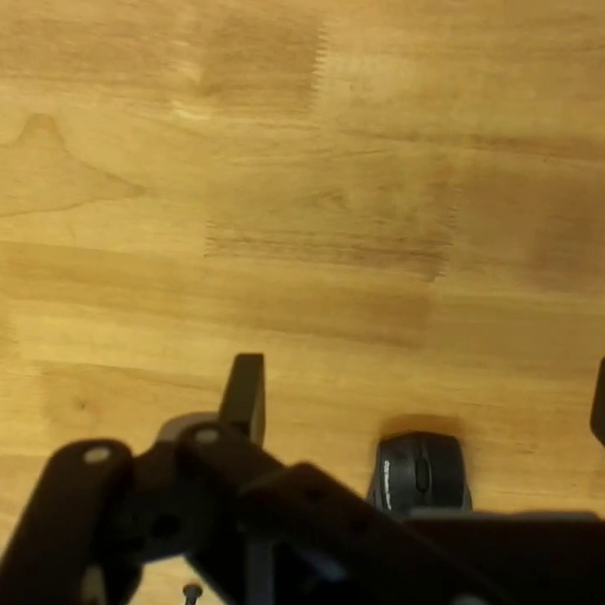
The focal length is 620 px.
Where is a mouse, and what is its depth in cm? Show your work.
Location: (420, 461)
Endpoints: (372, 477), (465, 468)
Size in pixels = √((465 − 372)² + (477 − 468)²) = 93 px
Real size ≈ 5.9 cm
Depth = focal length × real size / size in pixels = 620 × 5.9 / 93 = 39.3 cm
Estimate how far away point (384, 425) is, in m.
0.400
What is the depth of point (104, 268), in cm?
35.3
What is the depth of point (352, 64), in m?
0.301
